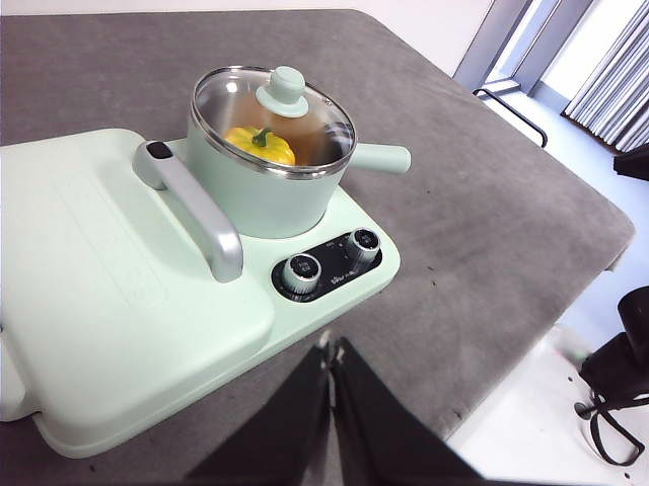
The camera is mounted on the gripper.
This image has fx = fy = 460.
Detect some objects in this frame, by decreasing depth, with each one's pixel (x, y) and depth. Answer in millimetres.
1. glass pot lid: [274, 122], 458 mm
2. light green cooking pot: [272, 150], 449 mm
3. yellow bell pepper: [264, 144], 446 mm
4. light green electric cooker: [141, 277], 338 mm

